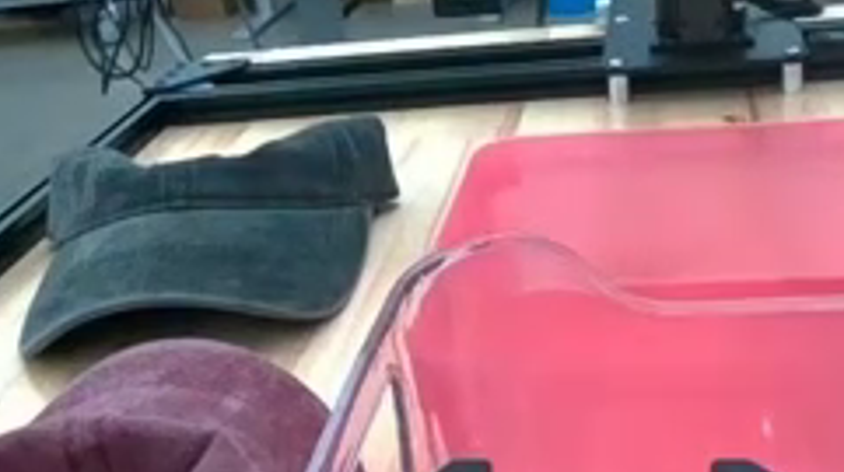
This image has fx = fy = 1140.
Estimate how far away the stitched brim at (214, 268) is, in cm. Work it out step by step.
Physical span ≈ 14.6 cm
Edges: (40, 290), (366, 250)
Apparent span = sqrt((366 - 40)^2 + (290 - 250)^2) = 328 px
Depth = focal length * physical span / apparent span = 1140 * 14.6 / 328 = 50.7 cm
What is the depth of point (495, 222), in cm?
43.8
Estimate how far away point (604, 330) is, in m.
0.311
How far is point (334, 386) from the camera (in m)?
0.442
